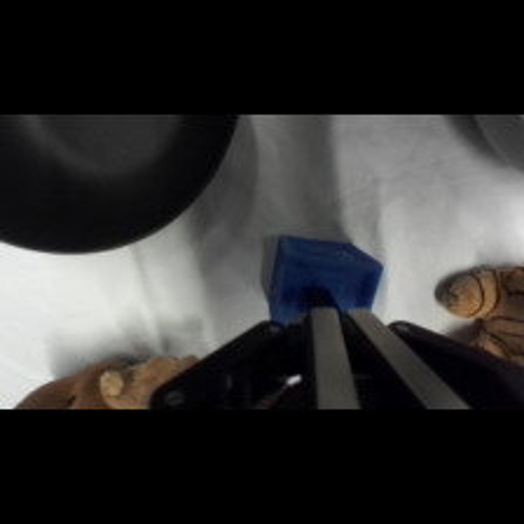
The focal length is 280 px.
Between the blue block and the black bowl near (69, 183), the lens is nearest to the blue block.
